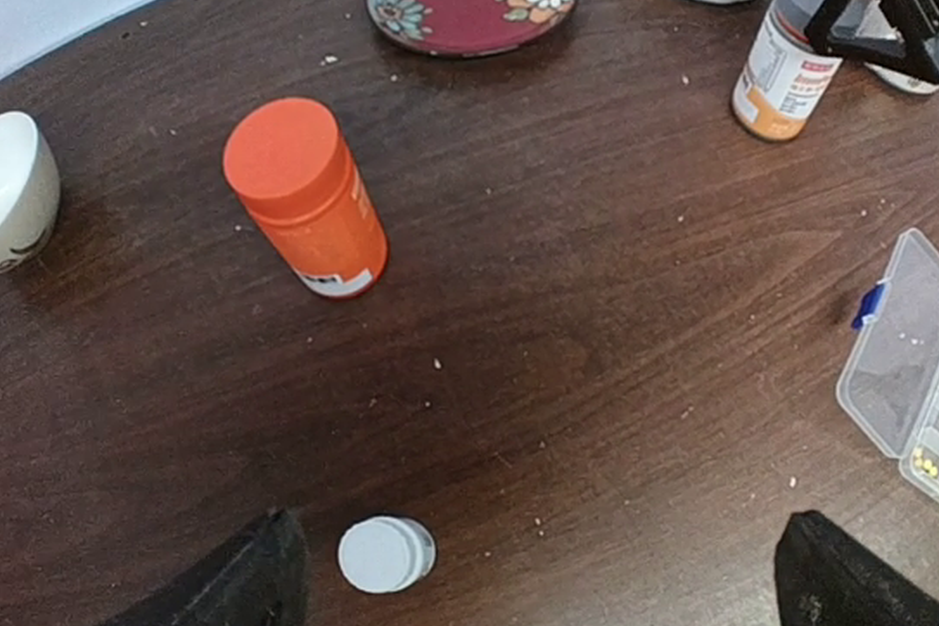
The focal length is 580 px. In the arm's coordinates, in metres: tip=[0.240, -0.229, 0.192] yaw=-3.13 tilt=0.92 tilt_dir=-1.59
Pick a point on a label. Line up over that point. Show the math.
Label: pixel (785, 78)
Where the gripper would land: (526, 547)
Offset right in the picture ≈ 0.147 m
Offset up in the picture ≈ 0.242 m
Picture right, in the arm's axes = (cos(yaw), sin(yaw)) = (cos(-3.13), sin(-3.13)) = (-1.000, -0.012)
Picture up, in the arm's axes = (-sin(yaw), cos(yaw)) = (0.012, -1.000)
Move = offset right × picture right + offset up × picture up = 0.147 × (-1.000, -0.012) + 0.242 × (0.012, -1.000) = (-0.144, -0.244) m
New position = tip + move = (0.240, -0.229) + (-0.144, -0.244) = (0.096, -0.473) m
Distance to move = √((-0.144)² + (-0.244)²) = 0.283 m
Already lined up (within 0.02 m)? 0.283 ≥ 0.02, so no
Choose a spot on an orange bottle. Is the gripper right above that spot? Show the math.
Orange bottle: pixel (289, 165)
Where the gripper would land: (526, 547)
Offset right in the picture ≈ -0.099 m
Offset up in the picture ≈ 0.136 m
Picture right, in the arm's axes = (cos(yaw), sin(yaw)) = (cos(-3.13), sin(-3.13)) = (-1.000, -0.012)
Picture up, in the arm's axes = (-sin(yaw), cos(yaw)) = (0.012, -1.000)
Move = offset right × picture right + offset up × picture up = -0.099 × (-1.000, -0.012) + 0.136 × (0.012, -1.000) = (0.101, -0.135) m
New position = tip + move = (0.240, -0.229) + (0.101, -0.135) = (0.341, -0.364) m
Distance to move = √(0.101² + (-0.135)²) = 0.169 m
Lined up (within 0.02 m)? 0.169 ≥ 0.02, so no
